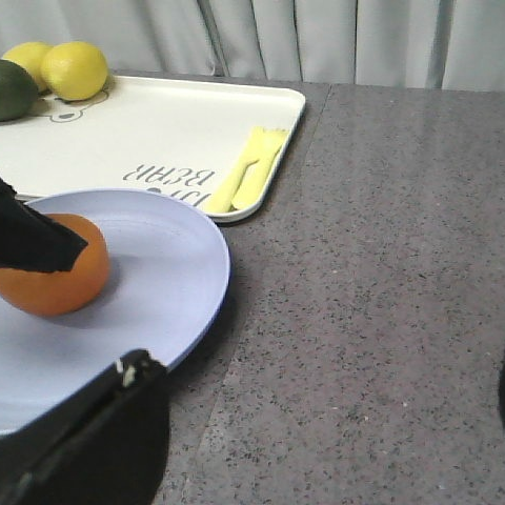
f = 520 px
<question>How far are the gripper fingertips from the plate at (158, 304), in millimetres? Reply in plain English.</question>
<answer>I estimate 285 mm.</answer>
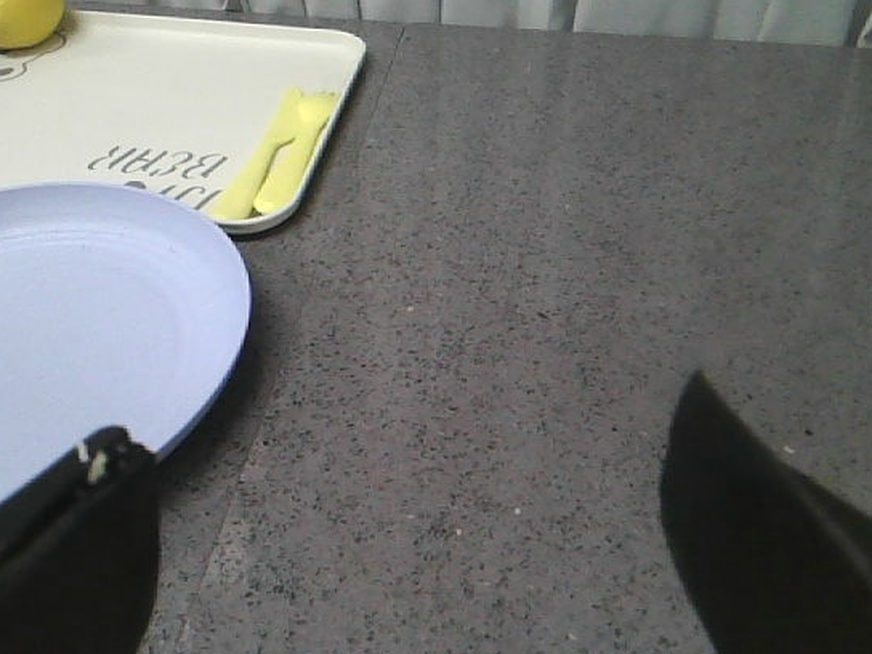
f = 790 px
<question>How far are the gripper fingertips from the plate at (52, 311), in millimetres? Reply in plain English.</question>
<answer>I estimate 335 mm.</answer>
